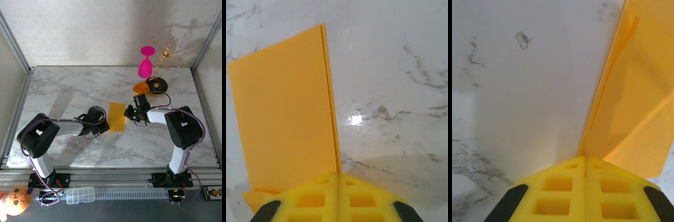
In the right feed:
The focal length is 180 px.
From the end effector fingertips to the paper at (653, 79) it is 65 mm.
